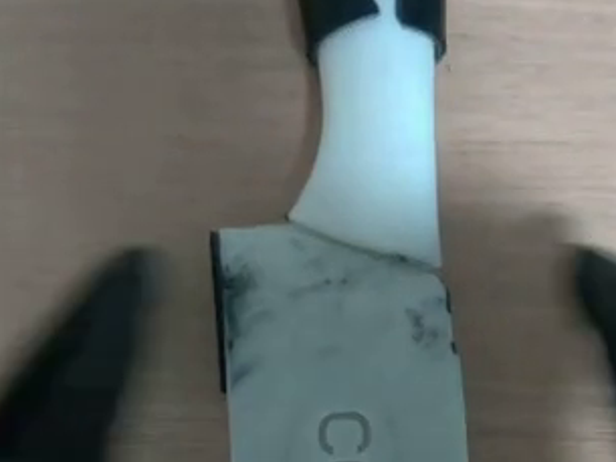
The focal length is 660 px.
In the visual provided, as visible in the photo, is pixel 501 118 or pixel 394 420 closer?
pixel 394 420

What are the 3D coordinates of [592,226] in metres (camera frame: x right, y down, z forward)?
(0.070, -0.001, 0.163)

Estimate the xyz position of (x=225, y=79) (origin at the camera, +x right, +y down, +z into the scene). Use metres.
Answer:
(-0.021, -0.037, 0.168)

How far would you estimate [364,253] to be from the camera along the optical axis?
132mm

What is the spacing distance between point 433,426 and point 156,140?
0.093 m

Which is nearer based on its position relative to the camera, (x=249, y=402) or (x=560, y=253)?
(x=249, y=402)

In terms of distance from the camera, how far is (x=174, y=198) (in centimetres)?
15.8

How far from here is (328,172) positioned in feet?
0.459

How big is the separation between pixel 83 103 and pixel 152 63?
20 mm

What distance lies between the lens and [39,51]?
0.546ft

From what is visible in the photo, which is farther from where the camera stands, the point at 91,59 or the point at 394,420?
the point at 91,59

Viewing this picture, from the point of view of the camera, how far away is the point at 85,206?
156 mm

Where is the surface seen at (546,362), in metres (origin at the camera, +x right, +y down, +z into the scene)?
(0.055, 0.030, 0.152)

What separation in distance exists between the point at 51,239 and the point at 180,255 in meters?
0.030

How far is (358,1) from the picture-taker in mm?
146

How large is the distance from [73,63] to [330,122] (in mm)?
68

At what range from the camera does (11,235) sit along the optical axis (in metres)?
0.153

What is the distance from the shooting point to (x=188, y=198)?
158mm

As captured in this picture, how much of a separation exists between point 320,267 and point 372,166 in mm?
24

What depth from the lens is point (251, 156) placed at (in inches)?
6.39

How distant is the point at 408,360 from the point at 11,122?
10.9 cm
